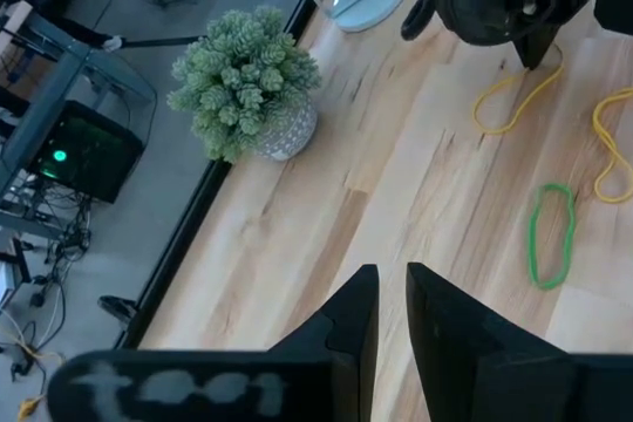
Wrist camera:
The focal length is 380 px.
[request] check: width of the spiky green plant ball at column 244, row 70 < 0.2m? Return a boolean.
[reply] True
